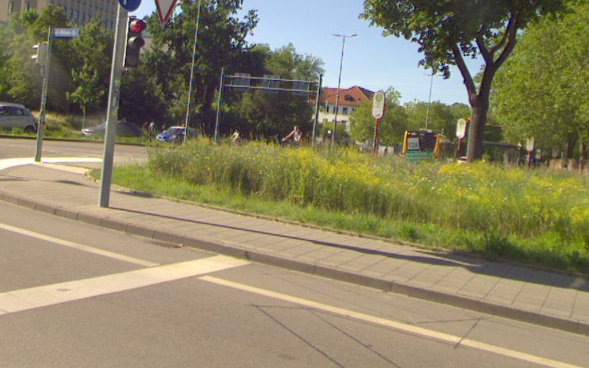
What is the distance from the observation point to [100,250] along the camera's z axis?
8670mm

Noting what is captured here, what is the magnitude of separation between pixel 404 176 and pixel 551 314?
29.5ft

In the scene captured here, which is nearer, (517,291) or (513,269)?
(517,291)

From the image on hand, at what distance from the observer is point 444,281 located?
960 centimetres

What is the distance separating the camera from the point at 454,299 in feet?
28.8

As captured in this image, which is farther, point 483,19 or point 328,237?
point 483,19

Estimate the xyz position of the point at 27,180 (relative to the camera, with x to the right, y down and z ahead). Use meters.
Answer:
(-5.63, -0.04, 14.41)

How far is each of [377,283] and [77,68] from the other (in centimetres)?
6351

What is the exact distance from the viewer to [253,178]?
15.1 meters

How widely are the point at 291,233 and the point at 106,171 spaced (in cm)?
671

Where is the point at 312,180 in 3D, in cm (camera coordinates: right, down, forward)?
(31, -9, 1464)

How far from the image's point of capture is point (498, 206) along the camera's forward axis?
44.2 feet

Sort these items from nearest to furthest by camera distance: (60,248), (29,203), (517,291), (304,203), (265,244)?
1. (60,248)
2. (517,291)
3. (265,244)
4. (29,203)
5. (304,203)

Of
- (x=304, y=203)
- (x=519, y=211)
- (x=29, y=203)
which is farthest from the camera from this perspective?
(x=304, y=203)

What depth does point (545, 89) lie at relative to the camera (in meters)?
55.6

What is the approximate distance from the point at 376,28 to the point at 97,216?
1912 centimetres

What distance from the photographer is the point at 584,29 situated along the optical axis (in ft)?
134

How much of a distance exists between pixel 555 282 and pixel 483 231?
275 cm

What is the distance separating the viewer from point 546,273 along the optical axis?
11106 millimetres

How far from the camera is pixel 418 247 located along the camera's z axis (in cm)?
1181

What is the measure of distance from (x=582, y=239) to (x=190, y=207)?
21.6ft

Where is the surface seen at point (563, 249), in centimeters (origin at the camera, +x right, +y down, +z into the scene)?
(416, 96, 1210)

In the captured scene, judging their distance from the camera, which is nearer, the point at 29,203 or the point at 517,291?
the point at 517,291
